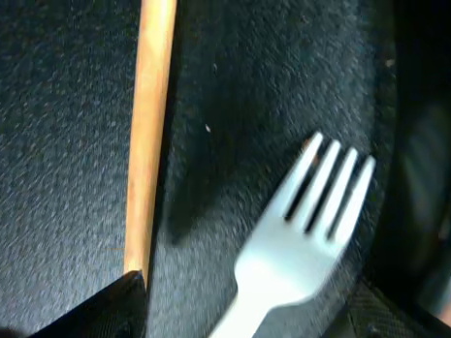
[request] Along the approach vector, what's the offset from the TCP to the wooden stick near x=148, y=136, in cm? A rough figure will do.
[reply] Looks like 1 cm.
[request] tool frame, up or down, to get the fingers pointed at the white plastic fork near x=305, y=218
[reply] It's up.
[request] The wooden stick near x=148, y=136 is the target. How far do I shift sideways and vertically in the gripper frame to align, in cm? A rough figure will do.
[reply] It's 3 cm to the left and 5 cm up.
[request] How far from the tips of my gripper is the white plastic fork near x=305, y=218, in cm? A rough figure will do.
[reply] Looks like 3 cm.
